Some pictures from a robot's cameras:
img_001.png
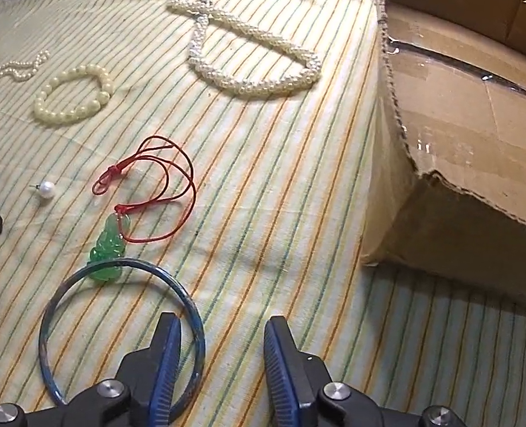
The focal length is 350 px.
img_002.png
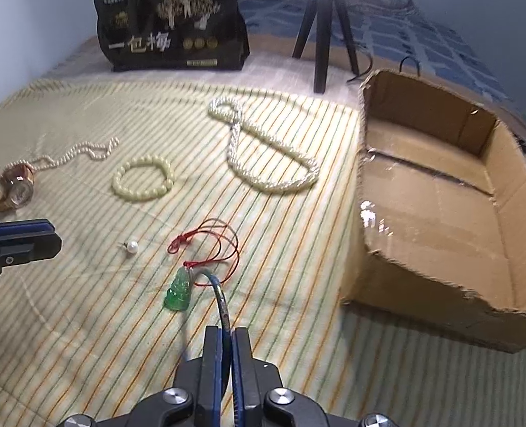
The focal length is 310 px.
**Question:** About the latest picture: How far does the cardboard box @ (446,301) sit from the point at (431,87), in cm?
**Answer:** 26.4

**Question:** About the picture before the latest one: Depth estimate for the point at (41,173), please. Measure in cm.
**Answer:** 16.5

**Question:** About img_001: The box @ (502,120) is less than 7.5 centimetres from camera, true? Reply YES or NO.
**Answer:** NO

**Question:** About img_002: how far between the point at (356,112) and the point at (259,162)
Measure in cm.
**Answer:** 16.0

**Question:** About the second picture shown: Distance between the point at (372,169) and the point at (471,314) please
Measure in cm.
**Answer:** 16.9

